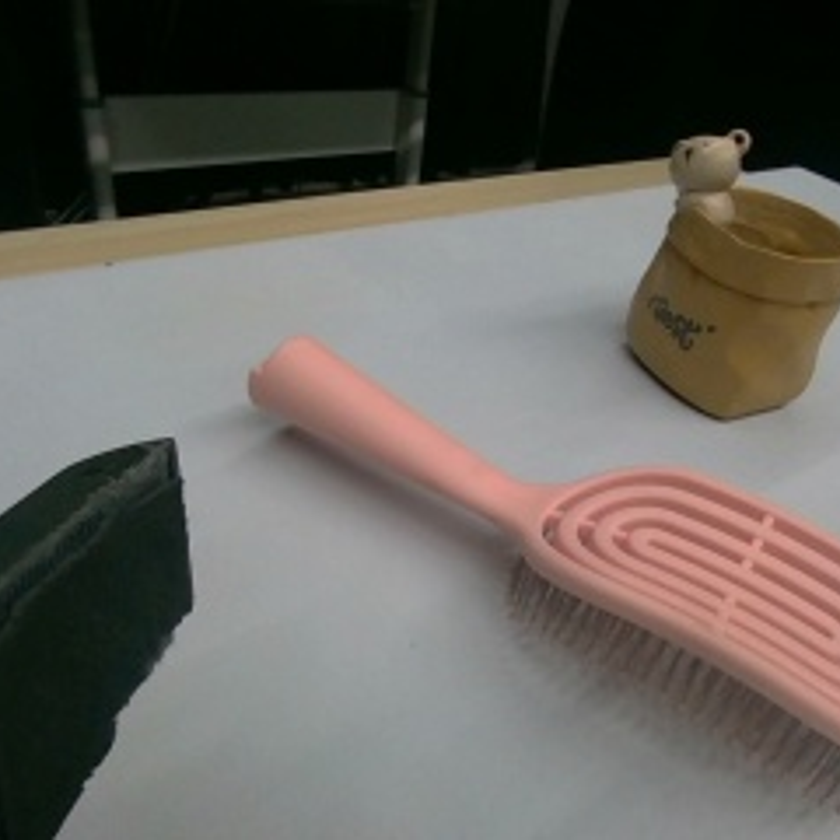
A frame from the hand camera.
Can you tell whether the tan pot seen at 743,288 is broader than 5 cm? yes
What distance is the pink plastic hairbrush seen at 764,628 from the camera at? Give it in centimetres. 19.0
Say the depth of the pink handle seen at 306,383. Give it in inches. 9.8
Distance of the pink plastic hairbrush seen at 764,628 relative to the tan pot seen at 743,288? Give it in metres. 0.149
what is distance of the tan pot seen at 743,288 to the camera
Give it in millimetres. 294
